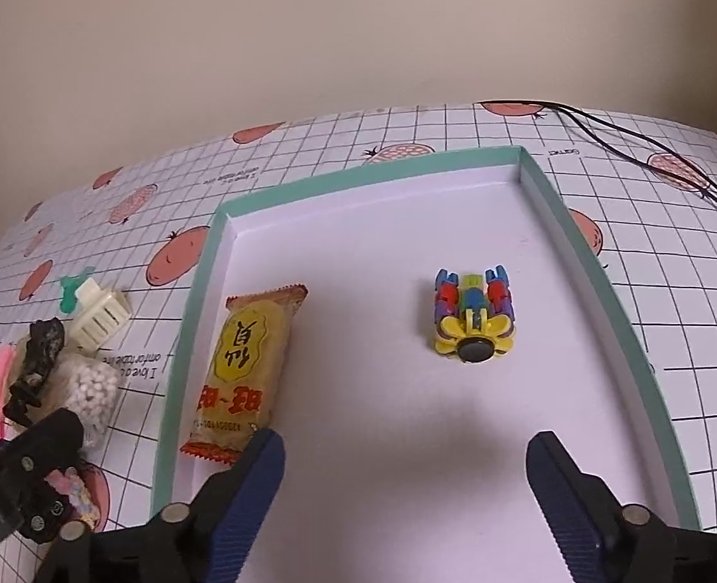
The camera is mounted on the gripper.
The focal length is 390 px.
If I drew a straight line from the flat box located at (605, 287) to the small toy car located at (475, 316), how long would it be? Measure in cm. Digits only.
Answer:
7.4
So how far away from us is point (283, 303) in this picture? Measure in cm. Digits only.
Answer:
20.7
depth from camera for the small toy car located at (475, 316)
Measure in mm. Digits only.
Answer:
160
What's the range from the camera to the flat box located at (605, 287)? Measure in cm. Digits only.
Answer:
16.6
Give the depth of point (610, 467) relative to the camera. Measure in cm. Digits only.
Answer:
13.4
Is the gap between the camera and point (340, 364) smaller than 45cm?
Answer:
Yes.
